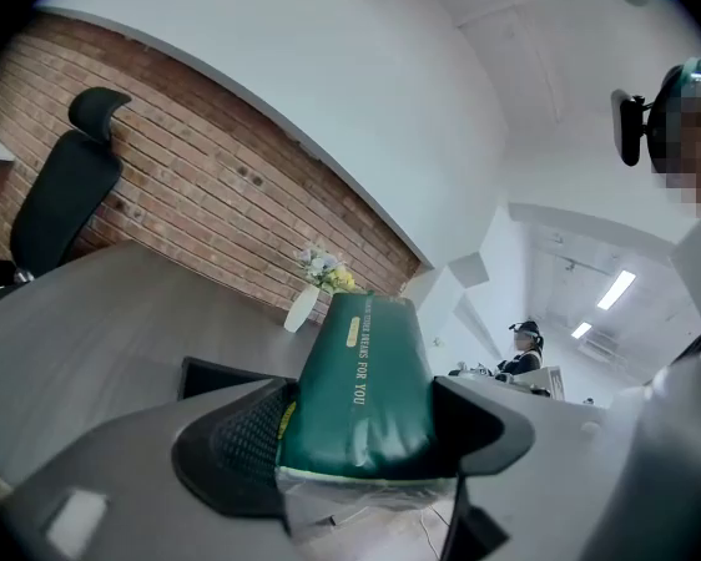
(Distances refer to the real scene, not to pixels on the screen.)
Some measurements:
Measured point to point, the spot at (291, 259) and the spot at (324, 392) are 82.2 cm apart.
Seen from the camera, the spot at (291, 259) lies at a depth of 84.1 cm.
Relative to the camera, the spot at (499, 176) sits at a depth of 117.4 cm.
The camera is separated from the spot at (448, 152) by 91.1 cm.
Straight-line distance, the spot at (236, 190) to the spot at (499, 176): 179.1 cm.
The range from the camera to the spot at (368, 400) is 7.0 cm.
Seen from the camera, the spot at (236, 190) lies at a depth of 63.6 cm.
Between the spot at (443, 258) and the spot at (324, 392), the one lying at greater depth is the spot at (443, 258).
